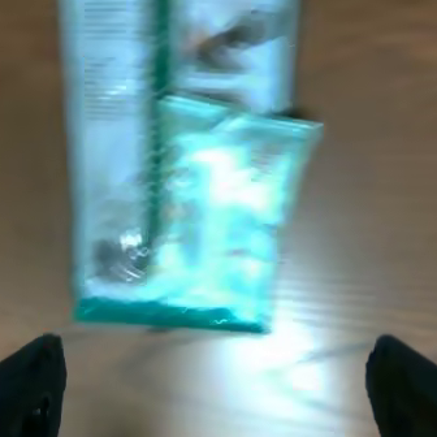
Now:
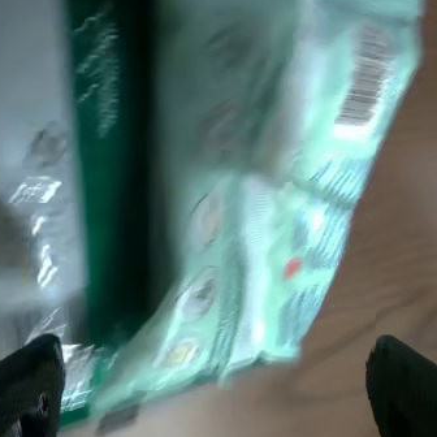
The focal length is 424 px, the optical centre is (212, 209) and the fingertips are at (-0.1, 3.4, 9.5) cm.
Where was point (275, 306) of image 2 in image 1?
[227, 271]
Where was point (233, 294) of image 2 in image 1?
[199, 254]
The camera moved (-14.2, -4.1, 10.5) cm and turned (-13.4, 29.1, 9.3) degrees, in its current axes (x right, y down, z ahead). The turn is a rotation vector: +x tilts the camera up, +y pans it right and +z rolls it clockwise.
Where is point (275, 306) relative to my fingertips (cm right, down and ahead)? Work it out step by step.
Match in image 1: (227, 271)
Lens distortion: small
With the camera's turn undone = (227, 271) rotated by (13.4, -29.1, -9.3) degrees = (-1, 187)
Shift in x = -1 - 275 = -276 px
Pixels from centre = -1 - 212 = -213 px
Depth = (focal length * move right - pixels from centre * move ahead) / shift = (424 * (-14.2) - (-213) * 10.5) / (-276) = (-6020.8 - (-2236.5)) / (-276) = -3784.3 / (-276) = 13.7 cm
Right of the camera = (x - centre x) * depth / focal length = (275 - 212) * 13.7 / 424 = 2.0 cm
Down from the camera = (y - centre y) * depth / focal length = (306 - 209) * 13.7 / 424 = 3.1 cm
Offset = (right, down, depth) - fingertips = (2.0, 3.1, 13.7) - (-0.1, 3.4, 9.5) = (2.1, -0.3, 4.2) cm
Between the fingers? no
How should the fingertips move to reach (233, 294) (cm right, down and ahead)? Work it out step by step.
Match in image 1: (199, 254)
Lens distortion: small
With the camera's turn undone = (199, 254) rotated by (13.4, -29.1, -9.3) degrees = (-41, 173)
Shift in x = -41 - 233 = -274 px
Pixels from centre = -41 - 212 = -253 px
Depth = (focal length * move right - pixels from centre * move ahead) / shift = (424 * (-14.2) - (-253) * 10.5) / (-274) = (-6020.8 - (-2656.5)) / (-274) = -3364.3 / (-274) = 12.3 cm
Right of the camera = (x - centre x) * depth / focal length = (233 - 212) * 12.3 / 424 = 0.6 cm
Down from the camera = (y - centre y) * depth / focal length = (294 - 209) * 12.3 / 424 = 2.5 cm
Offset = (right, down, depth) - fingertips = (0.6, 2.5, 12.3) - (-0.1, 3.4, 9.5) = (0.7, -0.9, 2.8) cm
Between the fingers? no
